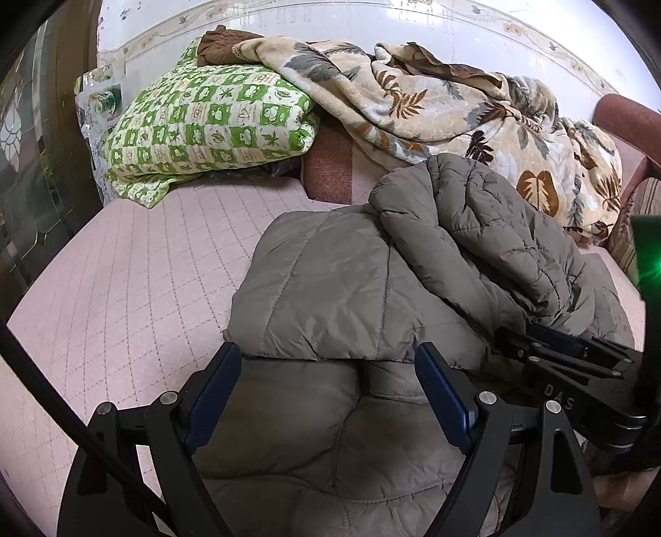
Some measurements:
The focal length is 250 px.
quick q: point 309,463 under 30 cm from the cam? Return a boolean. True
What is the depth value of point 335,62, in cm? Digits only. 37.3
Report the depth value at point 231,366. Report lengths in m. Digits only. 0.100
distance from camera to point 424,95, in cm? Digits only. 37.8
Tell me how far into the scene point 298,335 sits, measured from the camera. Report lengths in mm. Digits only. 153
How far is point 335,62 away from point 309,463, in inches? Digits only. 23.3
